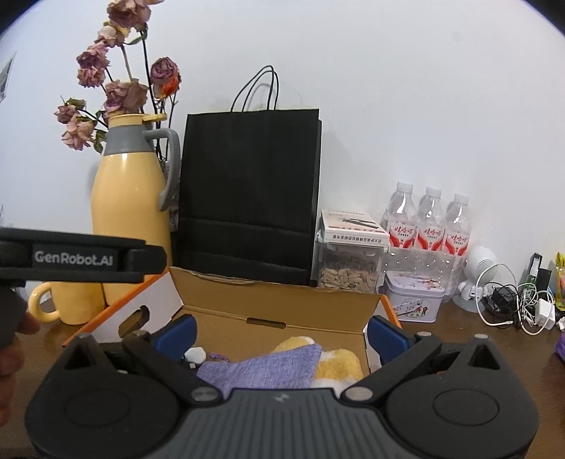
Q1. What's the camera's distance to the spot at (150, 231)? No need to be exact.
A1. 37 cm

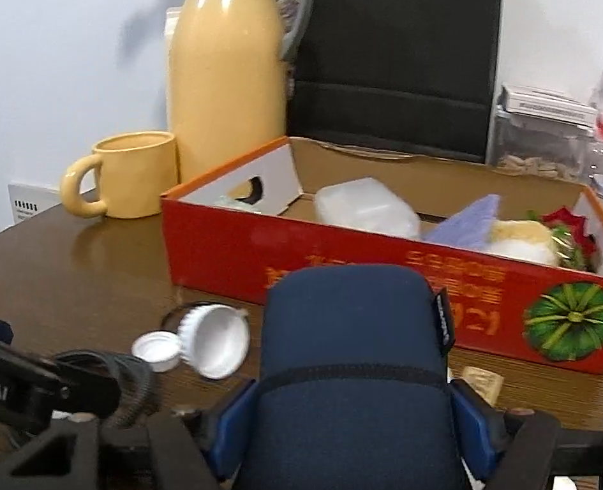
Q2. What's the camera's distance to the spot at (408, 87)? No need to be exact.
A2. 55 cm

